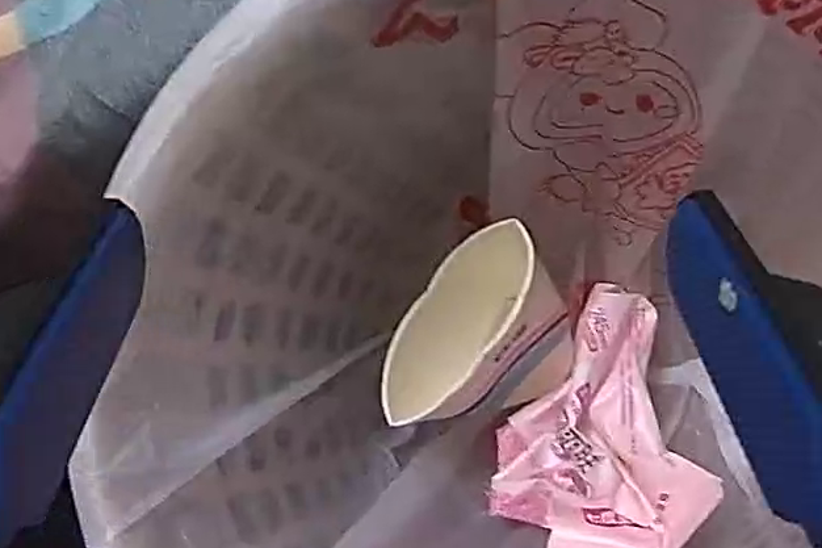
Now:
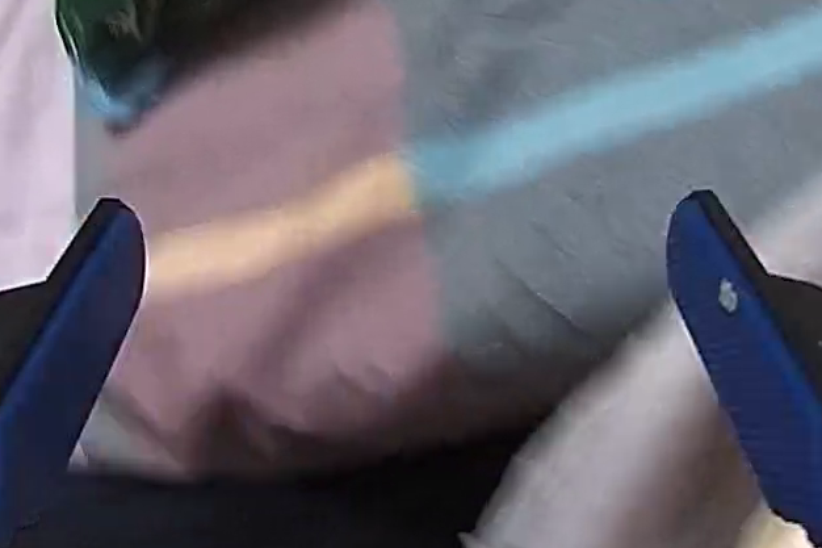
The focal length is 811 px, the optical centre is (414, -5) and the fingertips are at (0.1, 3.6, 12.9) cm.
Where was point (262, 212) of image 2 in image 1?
out of view
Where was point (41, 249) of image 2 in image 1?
out of view
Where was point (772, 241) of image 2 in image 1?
[225, 28]
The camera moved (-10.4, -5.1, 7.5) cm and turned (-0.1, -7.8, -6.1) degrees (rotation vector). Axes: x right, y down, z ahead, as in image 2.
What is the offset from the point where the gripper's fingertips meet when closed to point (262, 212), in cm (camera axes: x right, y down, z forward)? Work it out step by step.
Match in image 1: out of view, so can't triangulate
Estimated depth ≈ 22.2 cm
Right of the camera ≈ -4.3 cm
Down from the camera ≈ 6.2 cm
Offset = (right, down, depth) - fingertips = (-4.3, 6.2, 22.2) - (0.1, 3.6, 12.9) = (-4.4, 2.6, 9.3) cm
If I closed now, would that point be between the fingertips? no
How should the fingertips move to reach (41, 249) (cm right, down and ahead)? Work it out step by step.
Match in image 1: out of view, so can't triangulate
Estimated depth ≈ 24.5 cm
Right of the camera ≈ -12.7 cm
Down from the camera ≈ 8.6 cm
Offset = (right, down, depth) - fingertips = (-12.7, 8.6, 24.5) - (0.1, 3.6, 12.9) = (-12.8, 5.0, 11.6) cm
If I closed now, would that point be between the fingertips? no
